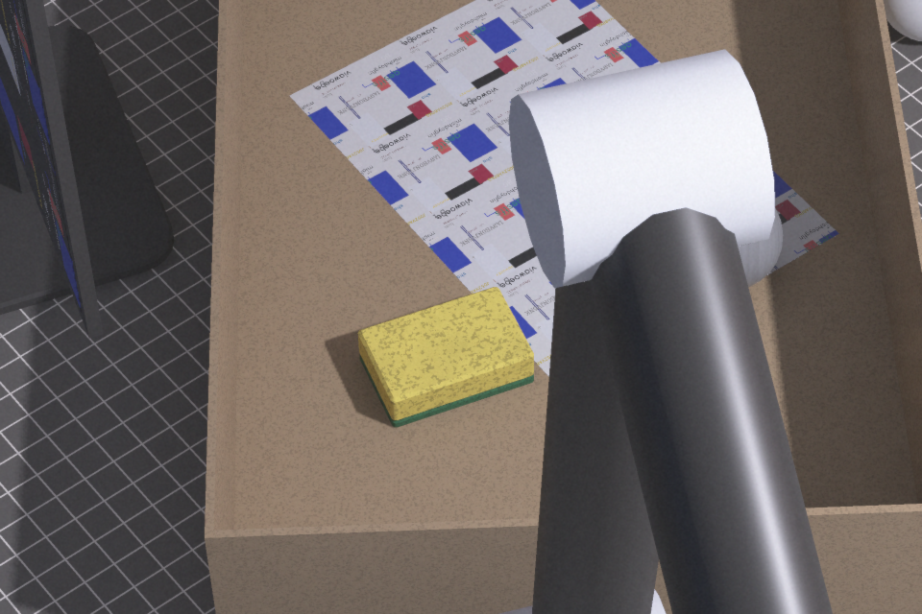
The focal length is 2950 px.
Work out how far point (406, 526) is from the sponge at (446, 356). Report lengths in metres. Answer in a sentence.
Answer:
My estimate is 0.20 metres.
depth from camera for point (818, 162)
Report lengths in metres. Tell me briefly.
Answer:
Looks like 1.85 metres.
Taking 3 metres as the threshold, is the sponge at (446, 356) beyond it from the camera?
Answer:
No
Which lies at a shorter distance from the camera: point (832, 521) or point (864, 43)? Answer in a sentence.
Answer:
That's point (832, 521).
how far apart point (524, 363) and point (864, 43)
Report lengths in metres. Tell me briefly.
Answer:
Close to 0.31 metres.
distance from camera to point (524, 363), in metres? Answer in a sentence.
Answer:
Its depth is about 1.73 metres.
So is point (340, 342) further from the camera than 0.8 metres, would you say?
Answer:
Yes
